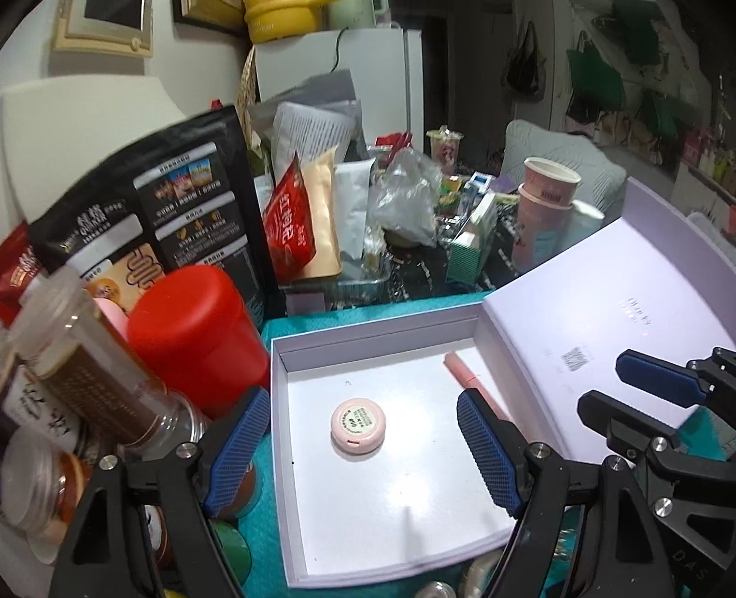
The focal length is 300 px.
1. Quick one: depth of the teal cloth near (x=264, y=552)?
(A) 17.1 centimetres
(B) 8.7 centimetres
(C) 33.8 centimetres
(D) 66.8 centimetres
(A)
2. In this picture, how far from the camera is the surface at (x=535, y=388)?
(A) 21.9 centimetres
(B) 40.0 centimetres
(A)
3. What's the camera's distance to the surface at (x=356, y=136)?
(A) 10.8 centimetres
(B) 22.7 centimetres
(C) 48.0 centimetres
(C)
